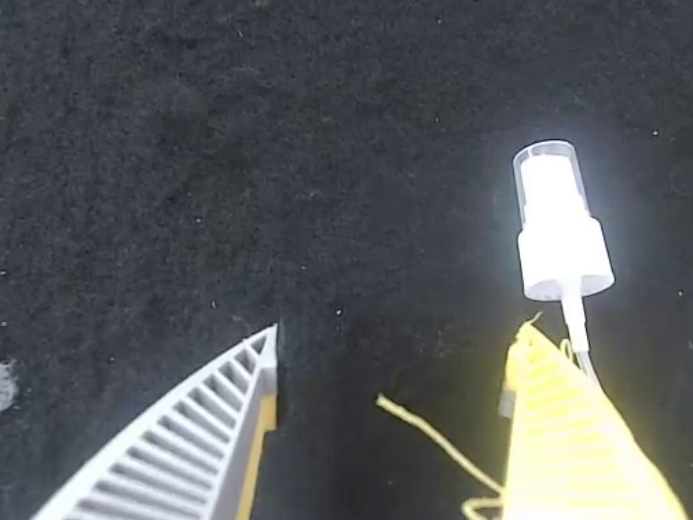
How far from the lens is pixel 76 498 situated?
81 mm

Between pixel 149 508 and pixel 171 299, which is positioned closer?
pixel 149 508

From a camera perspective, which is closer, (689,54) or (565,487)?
(565,487)

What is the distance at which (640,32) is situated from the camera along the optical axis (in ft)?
0.687

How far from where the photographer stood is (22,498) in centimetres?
14.5

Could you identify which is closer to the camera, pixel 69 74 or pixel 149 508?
pixel 149 508

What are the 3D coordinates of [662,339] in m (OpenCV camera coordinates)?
(0.088, 0.022, 0.175)

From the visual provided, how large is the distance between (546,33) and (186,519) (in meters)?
0.185

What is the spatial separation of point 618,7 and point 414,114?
86 millimetres

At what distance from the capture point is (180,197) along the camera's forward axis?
6.77 inches

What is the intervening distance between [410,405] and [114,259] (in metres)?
0.086

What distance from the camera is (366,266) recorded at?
17.2 centimetres

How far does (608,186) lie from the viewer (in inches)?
7.44

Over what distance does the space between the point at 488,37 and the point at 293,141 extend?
7.4 centimetres

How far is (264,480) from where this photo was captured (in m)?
0.152

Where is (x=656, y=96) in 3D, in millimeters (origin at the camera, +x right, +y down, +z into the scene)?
(100, -53, 201)

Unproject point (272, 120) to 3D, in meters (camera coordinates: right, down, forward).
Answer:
(-0.021, -0.041, 0.183)

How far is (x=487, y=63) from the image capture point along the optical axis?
0.198 metres

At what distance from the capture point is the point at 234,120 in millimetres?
181

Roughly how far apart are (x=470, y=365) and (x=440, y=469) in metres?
0.028
